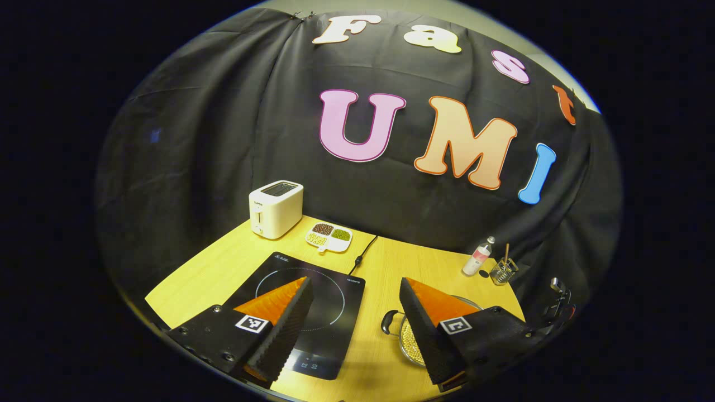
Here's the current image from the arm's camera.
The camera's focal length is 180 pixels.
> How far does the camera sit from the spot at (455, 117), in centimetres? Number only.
43.4
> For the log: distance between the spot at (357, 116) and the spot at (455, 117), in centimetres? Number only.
32.1
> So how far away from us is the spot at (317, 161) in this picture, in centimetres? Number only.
62.7
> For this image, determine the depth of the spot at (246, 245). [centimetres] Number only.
46.7
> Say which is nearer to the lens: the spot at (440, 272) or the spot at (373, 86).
spot at (373, 86)
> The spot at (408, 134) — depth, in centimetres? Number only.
50.8
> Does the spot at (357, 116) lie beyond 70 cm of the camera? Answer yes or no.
no
